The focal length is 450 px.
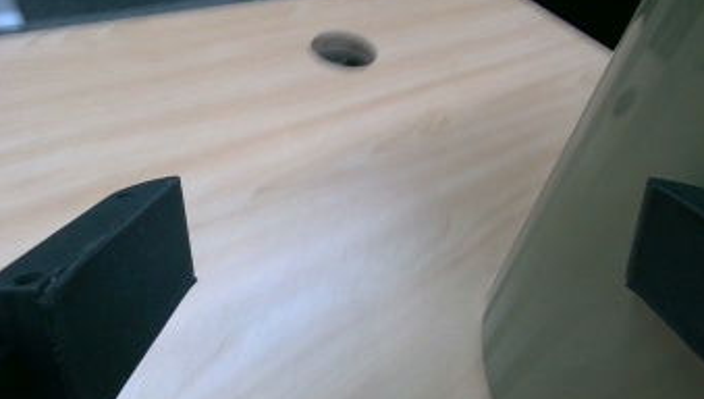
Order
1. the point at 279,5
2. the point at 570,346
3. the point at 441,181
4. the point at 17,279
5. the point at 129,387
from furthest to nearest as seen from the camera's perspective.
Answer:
the point at 279,5, the point at 441,181, the point at 129,387, the point at 570,346, the point at 17,279

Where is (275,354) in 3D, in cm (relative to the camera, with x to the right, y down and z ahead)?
(-3.0, 6.1, 18.1)

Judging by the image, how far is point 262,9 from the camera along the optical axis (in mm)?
358

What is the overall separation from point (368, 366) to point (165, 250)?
0.397 feet

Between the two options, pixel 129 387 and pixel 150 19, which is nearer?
pixel 129 387

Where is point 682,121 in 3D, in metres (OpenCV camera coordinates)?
(0.069, -0.016, 0.090)

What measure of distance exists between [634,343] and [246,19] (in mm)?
329

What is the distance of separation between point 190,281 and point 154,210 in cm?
2.0

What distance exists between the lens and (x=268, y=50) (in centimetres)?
32.1

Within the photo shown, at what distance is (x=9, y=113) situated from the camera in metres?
0.242

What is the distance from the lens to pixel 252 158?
9.76 inches

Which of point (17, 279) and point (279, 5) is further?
point (279, 5)

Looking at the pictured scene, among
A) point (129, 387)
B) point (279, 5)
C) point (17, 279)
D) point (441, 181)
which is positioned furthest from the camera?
point (279, 5)

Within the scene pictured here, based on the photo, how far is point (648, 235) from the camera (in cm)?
8.5

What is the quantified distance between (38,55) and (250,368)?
0.237 metres

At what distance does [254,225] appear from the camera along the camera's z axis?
0.720 feet

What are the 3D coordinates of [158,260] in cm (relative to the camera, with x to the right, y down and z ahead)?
(-3.5, 1.1, 8.3)

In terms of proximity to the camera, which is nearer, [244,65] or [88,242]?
[88,242]

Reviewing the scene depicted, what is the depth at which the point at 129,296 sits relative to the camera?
7.4cm

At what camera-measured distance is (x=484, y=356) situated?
0.192m

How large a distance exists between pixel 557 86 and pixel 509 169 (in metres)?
0.128

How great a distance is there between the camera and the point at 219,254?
0.676 ft

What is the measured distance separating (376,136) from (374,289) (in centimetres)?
10.8
